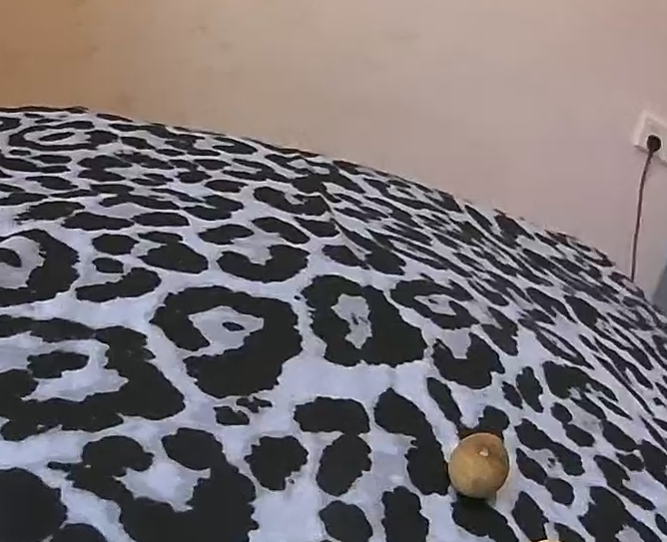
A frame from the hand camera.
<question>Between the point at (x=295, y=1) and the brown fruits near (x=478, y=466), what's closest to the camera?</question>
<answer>brown fruits near (x=478, y=466)</answer>
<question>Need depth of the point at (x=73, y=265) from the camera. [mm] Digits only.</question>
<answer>279</answer>
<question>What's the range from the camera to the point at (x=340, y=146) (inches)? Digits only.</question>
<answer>50.3</answer>
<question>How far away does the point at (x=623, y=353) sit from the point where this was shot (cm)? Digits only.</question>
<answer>43.8</answer>
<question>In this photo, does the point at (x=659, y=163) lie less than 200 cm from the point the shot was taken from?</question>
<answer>Yes.</answer>
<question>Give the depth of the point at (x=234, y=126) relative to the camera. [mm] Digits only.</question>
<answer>1233</answer>
